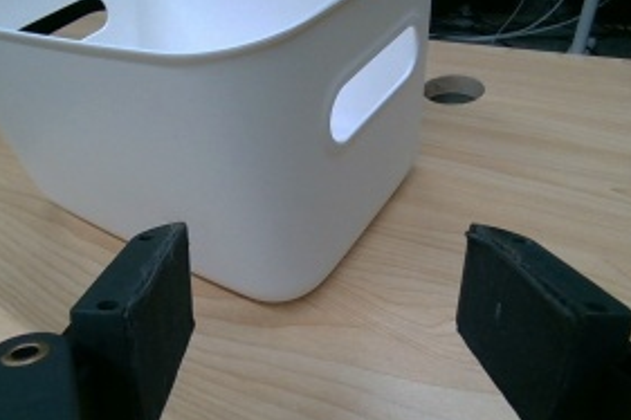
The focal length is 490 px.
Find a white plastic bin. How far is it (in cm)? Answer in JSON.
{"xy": [218, 117], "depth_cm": 17.5}
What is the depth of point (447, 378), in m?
0.226
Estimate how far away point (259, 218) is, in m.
0.212
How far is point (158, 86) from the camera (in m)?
0.177
